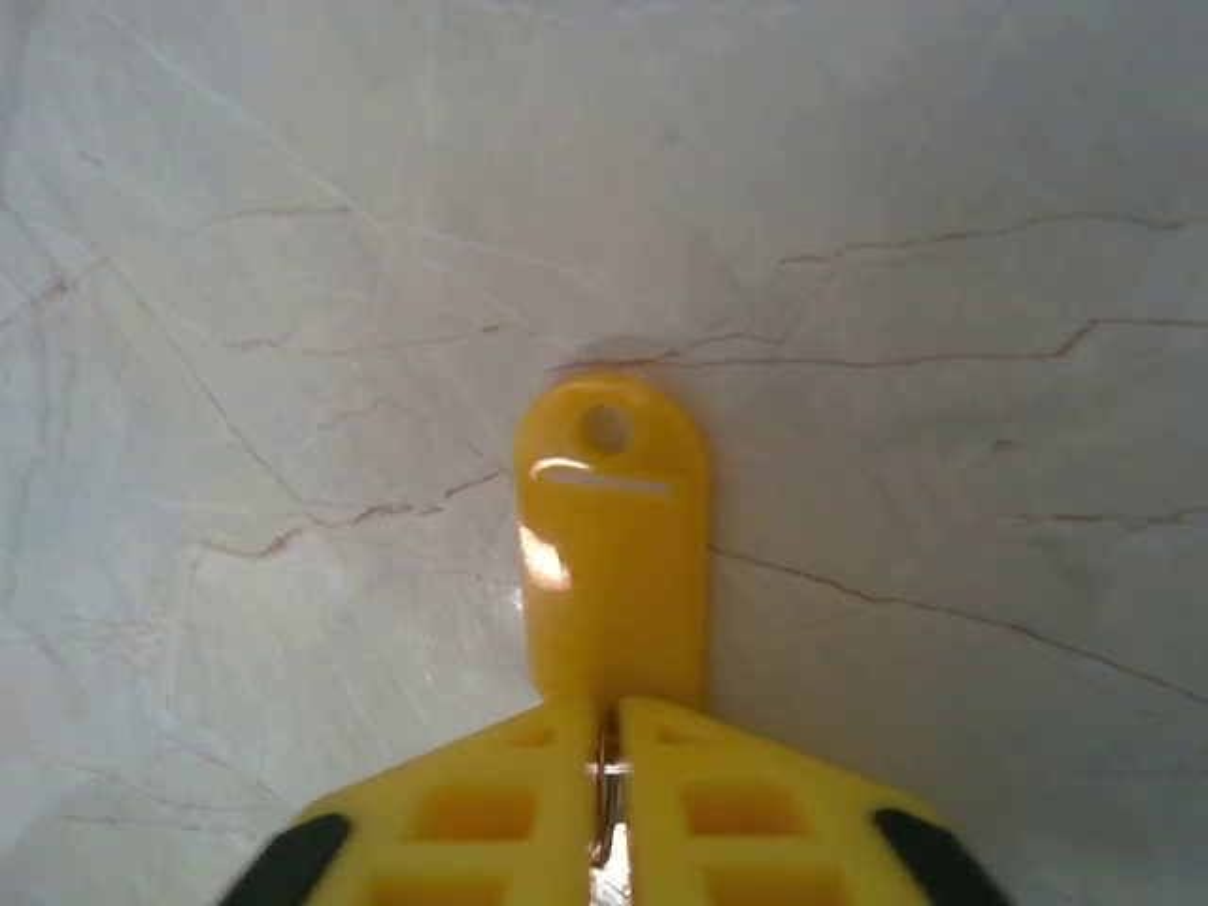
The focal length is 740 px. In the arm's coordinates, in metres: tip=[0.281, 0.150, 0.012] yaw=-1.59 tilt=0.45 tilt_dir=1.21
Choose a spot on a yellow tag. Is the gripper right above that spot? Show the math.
Yellow tag: pixel (610, 457)
Where the gripper would land: (617, 719)
Offset right in the image ~ 0.001 m
Offset up in the image ~ 0.036 m
Image right, in the arm's axes = (cos(yaw), sin(yaw)) = (cos(-1.59), sin(-1.59)) = (-0.019, -1.000)
Image up, in the arm's axes = (-sin(yaw), cos(yaw)) = (1.000, -0.019)
Move = offset right * image right + offset up * image up = 0.001 * (-0.019, -1.000) + 0.036 * (1.000, -0.019) = (0.036, -0.002) m
Goal = tip + move = (0.281, 0.150) + (0.036, -0.002) = (0.317, 0.148) m
Length of the move = sqrt(0.036**2 + (-0.002)**2) = 0.036 m
Lined up (within 0.02 m)? 0.036 >= 0.02, so no
